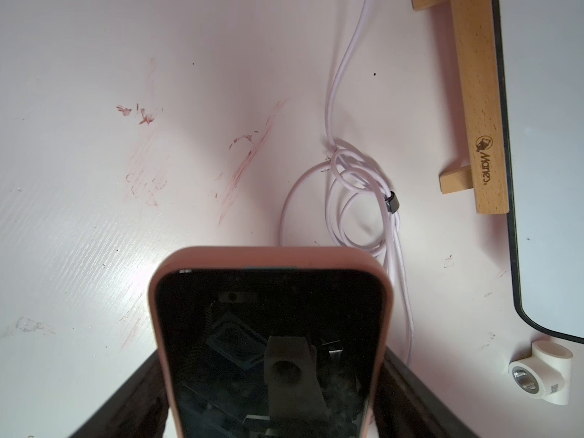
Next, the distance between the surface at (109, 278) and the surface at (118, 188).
7.1 cm
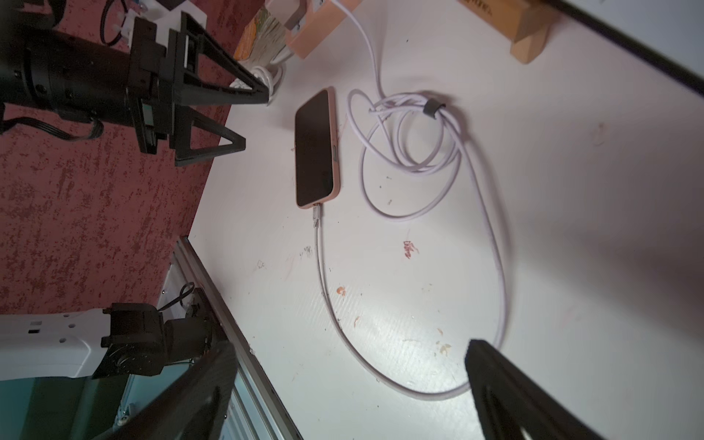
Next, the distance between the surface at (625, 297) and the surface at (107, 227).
79.6 cm
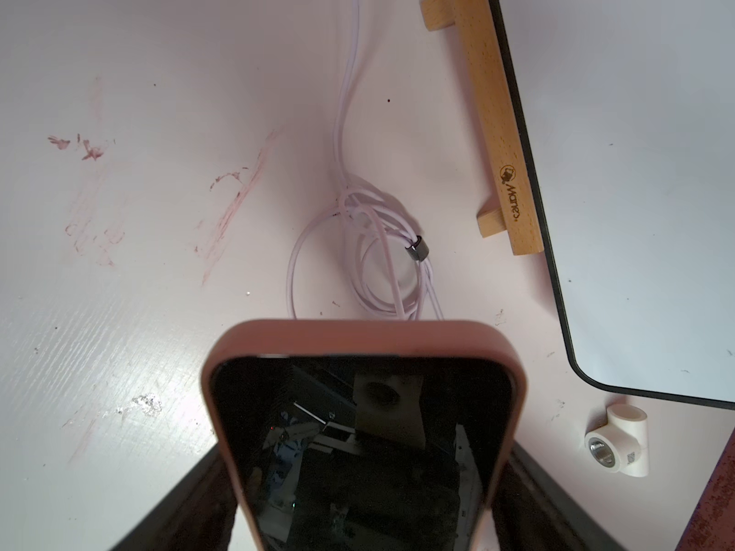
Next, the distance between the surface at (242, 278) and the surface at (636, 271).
26.4 cm
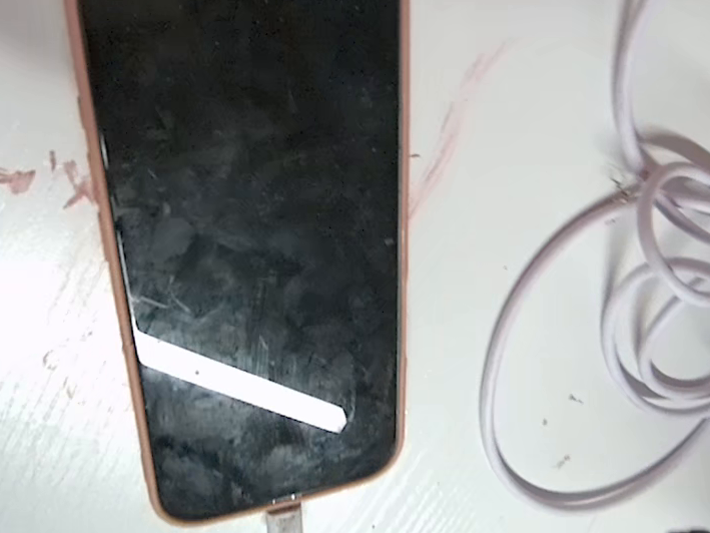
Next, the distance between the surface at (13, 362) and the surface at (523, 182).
14.6 cm
